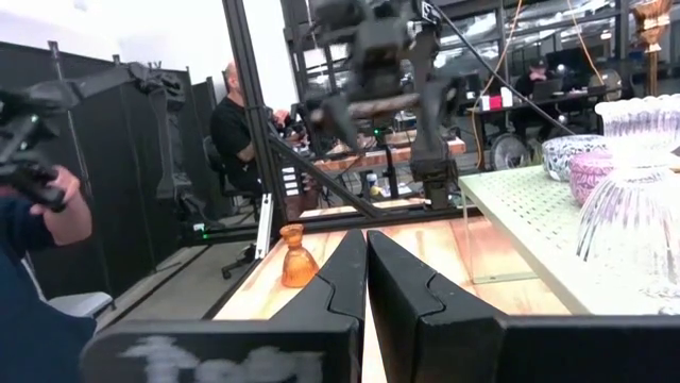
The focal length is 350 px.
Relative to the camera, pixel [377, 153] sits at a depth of 1.551 m.
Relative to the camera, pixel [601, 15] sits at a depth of 3.241 m.
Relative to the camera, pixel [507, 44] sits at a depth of 3.401 m.
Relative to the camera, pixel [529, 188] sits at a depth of 0.355 m.
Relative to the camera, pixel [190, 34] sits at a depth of 3.413 m.
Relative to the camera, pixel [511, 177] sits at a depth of 0.410 m.
